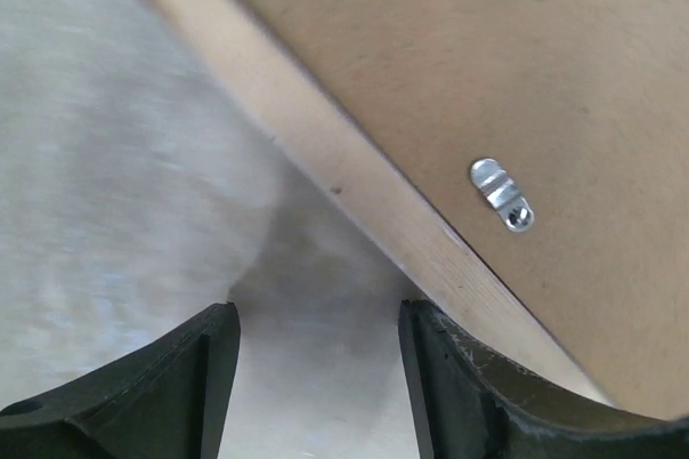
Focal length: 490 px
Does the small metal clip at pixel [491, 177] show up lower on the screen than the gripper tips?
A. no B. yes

A

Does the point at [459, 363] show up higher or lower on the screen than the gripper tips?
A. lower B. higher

A

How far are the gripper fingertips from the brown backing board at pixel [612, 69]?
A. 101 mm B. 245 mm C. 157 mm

A

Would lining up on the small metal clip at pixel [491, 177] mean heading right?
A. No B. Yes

B

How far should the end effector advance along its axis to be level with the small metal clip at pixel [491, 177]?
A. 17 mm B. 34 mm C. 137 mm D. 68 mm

A

